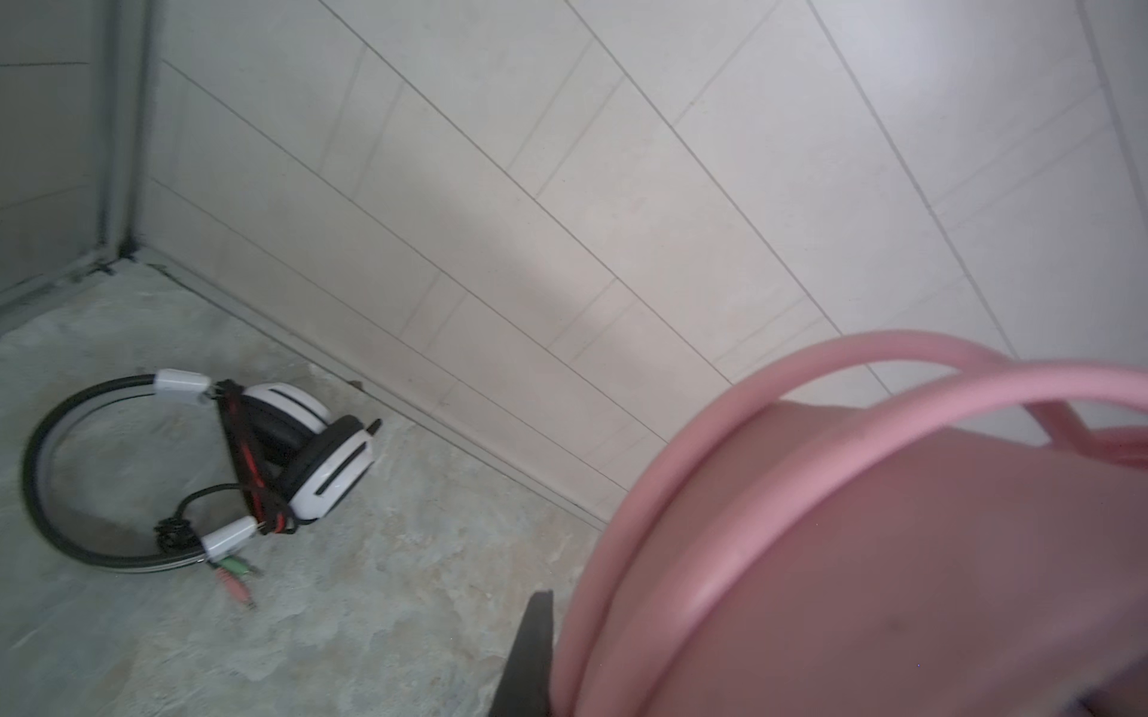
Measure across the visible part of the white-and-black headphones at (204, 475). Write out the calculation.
Real span ≈ 15.2 cm
Endpoints: (184, 371), (221, 557)
Span in the image = √((221 - 184)² + (557 - 371)²) = 190 px
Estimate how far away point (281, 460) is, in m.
0.364
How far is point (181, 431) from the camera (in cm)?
38.9
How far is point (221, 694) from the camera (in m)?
0.313
